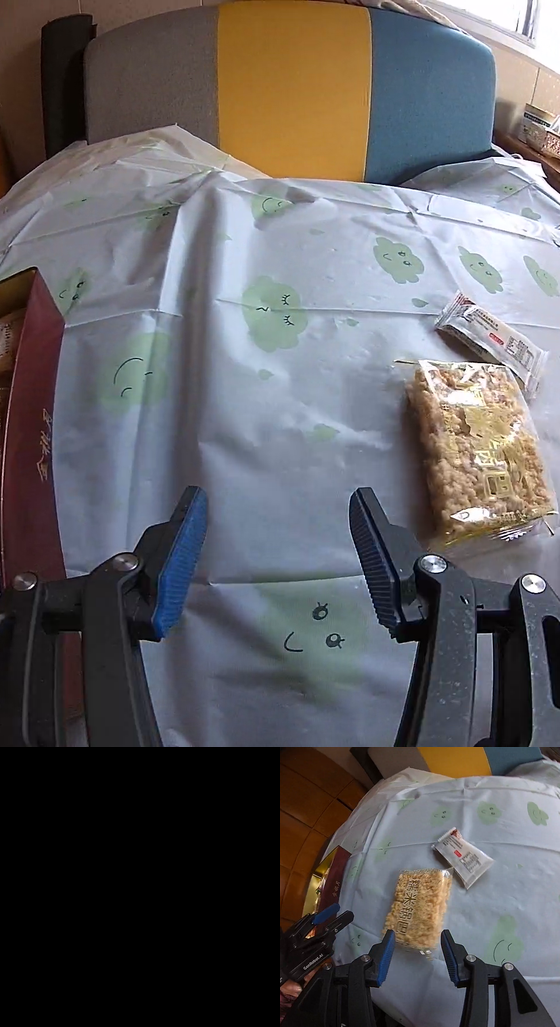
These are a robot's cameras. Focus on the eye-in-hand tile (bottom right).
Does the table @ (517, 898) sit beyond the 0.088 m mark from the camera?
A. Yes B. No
A

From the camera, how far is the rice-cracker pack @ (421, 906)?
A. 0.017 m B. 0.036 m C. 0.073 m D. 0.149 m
D

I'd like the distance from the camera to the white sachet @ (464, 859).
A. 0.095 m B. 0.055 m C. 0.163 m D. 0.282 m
C

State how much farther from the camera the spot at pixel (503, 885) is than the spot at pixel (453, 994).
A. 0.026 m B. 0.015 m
A

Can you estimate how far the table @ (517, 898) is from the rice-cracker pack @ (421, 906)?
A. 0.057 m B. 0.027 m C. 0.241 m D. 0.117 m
D

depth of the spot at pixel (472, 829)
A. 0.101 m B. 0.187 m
B

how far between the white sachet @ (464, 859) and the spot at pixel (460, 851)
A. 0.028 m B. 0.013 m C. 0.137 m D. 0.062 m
B

